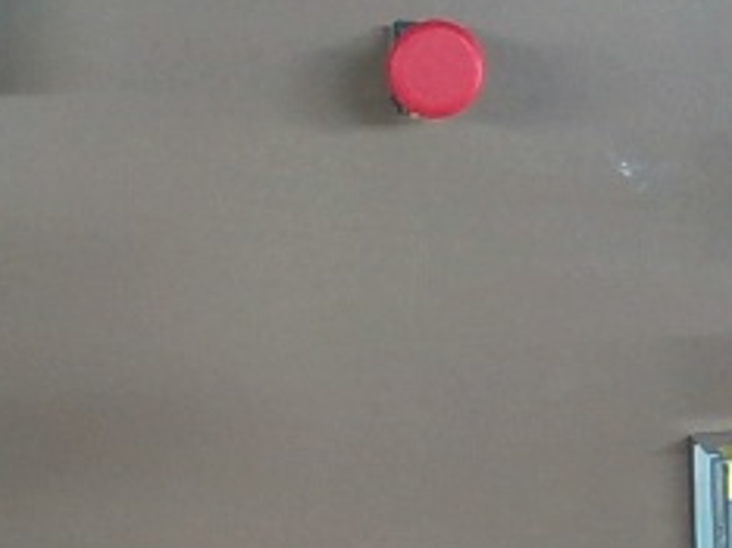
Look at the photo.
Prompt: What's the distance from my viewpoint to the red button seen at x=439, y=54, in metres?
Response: 0.479 metres

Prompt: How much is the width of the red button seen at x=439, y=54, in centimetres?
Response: 3.7 centimetres

